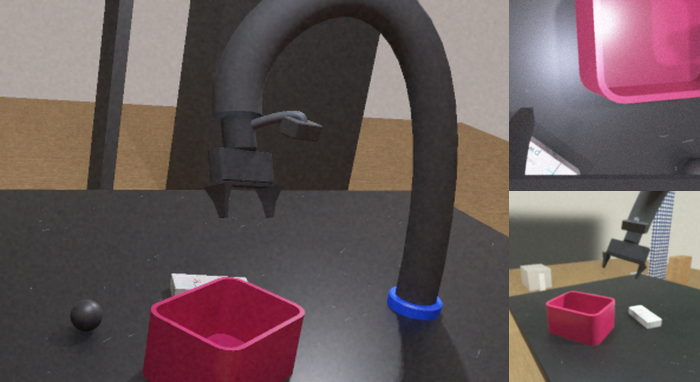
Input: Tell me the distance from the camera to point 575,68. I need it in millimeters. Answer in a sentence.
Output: The camera's distance to point 575,68 comes out to 291 mm.
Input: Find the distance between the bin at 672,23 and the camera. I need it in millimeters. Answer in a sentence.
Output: The z-distance from the camera to the bin at 672,23 is 318 mm.
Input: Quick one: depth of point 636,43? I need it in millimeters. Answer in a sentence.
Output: The image puts point 636,43 at a depth of 307 mm.
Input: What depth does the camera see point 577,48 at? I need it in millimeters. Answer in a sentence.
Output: The range from the camera to point 577,48 is 288 mm.
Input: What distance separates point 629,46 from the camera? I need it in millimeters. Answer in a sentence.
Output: From the viewpoint of this photo, point 629,46 is 305 mm away.
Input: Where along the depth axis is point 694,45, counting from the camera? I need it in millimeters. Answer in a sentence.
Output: The camera is separated from point 694,45 by 331 mm.
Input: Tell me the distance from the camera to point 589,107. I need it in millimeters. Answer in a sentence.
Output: The estimated depth of point 589,107 from the camera is 302 mm.
